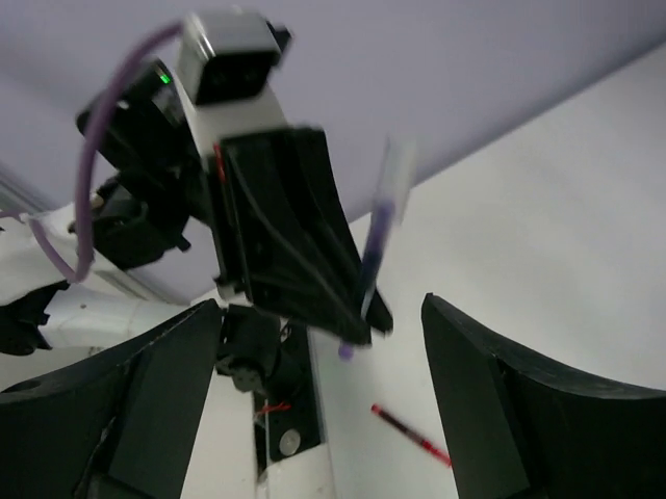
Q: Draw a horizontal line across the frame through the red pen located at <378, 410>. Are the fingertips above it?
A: Yes.
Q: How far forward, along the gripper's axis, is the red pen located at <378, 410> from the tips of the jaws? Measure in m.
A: About 0.084 metres.
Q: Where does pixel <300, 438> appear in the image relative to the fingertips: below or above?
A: In the image, pixel <300, 438> is below the fingertips.
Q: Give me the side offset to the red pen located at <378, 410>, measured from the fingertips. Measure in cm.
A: It comes to 5.6 centimetres right.
